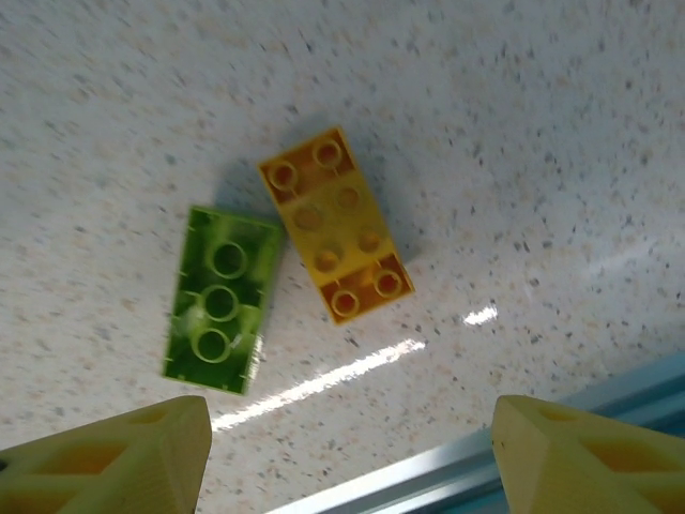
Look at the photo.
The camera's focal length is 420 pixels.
- the orange lego at x=322, y=195 side-to-side offset from the gripper axis: Left: 9 mm.
- Up or down in image to aim the jaws at the green lego at x=231, y=252: Up.
- wrist-cam vertical offset from the gripper's centerline to the orange lego at x=322, y=195: Up: 29 mm.
- lateral move to align with the green lego at x=231, y=252: Left: 41 mm.
- forward gap from the jaw tips along the approach axis to the green lego at x=231, y=252: 63 mm.
- the orange lego at x=322, y=195 forward separation from fingertips along the approach axis: 69 mm.
